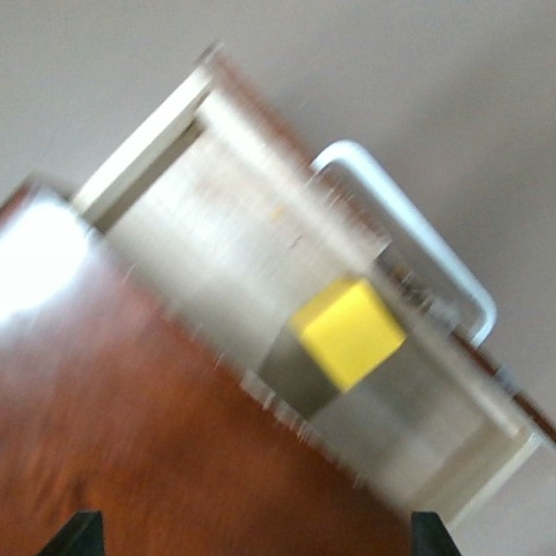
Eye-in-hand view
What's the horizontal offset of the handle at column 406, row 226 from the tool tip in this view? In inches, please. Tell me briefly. 3.4 inches right.
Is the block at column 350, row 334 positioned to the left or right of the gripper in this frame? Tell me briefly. Right, no doubt.
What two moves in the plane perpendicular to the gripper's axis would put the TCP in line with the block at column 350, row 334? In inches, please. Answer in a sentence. It's 1.9 inches right and 1.7 inches up in the gripper's frame.
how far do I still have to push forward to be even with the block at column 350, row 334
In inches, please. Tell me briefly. Looks like 6.5 inches.
